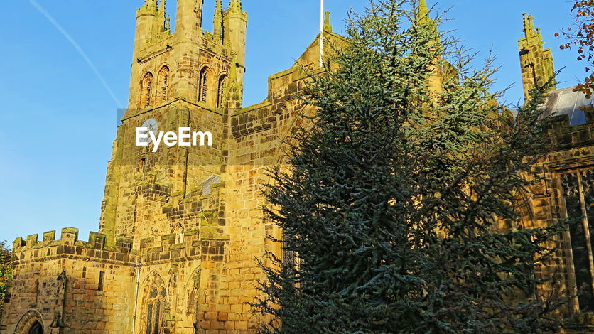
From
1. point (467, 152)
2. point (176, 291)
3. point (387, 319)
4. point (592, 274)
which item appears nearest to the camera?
point (387, 319)

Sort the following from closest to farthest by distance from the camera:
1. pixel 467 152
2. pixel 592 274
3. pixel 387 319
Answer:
pixel 387 319, pixel 467 152, pixel 592 274

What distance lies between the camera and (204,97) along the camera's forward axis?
156 feet

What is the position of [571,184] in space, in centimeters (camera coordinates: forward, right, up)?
(1888, 856, -52)

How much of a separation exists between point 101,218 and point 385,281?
124 feet

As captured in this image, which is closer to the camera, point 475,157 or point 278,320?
point 475,157

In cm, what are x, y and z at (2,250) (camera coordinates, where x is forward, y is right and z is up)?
(4828, -2523, -717)

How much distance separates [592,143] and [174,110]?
31806mm

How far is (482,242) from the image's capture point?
11.7m

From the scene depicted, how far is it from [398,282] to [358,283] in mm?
854

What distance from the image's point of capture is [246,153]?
20816mm

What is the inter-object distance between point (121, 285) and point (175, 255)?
4.52 m

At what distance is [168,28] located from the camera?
51718 mm

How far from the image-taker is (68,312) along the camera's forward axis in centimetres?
2709

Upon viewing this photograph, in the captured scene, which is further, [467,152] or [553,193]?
[553,193]

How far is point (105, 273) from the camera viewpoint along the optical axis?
28.9m

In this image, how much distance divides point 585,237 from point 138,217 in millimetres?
30693

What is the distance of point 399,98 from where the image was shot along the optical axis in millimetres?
12965

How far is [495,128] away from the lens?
44.7 ft

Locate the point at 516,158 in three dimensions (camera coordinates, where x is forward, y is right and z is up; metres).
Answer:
(12.43, 4.54, 0.19)

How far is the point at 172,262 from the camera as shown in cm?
2760

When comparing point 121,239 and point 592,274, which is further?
point 121,239

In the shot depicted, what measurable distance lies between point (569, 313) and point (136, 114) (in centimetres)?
3787
